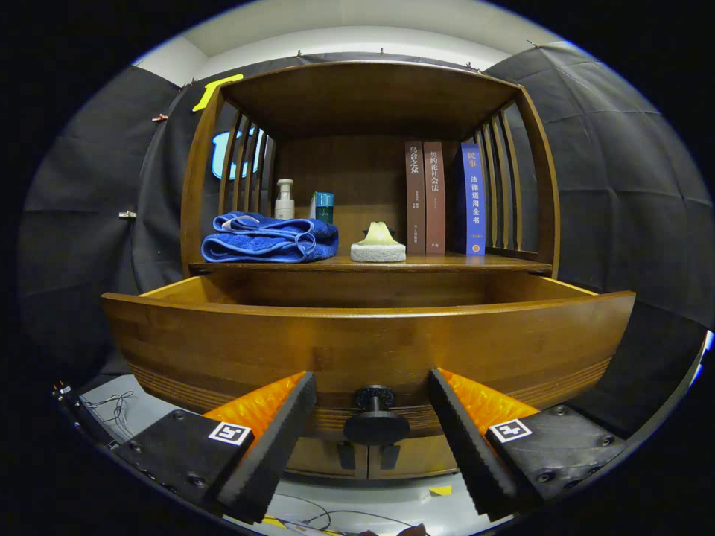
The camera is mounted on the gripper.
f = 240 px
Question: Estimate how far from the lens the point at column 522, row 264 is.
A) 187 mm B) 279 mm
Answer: B

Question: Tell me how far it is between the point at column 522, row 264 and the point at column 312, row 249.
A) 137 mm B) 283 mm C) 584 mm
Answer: B

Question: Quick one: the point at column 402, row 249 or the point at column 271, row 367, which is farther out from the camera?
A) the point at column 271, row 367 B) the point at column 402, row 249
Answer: B

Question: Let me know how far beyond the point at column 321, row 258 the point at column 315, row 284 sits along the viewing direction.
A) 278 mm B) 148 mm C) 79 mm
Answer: C

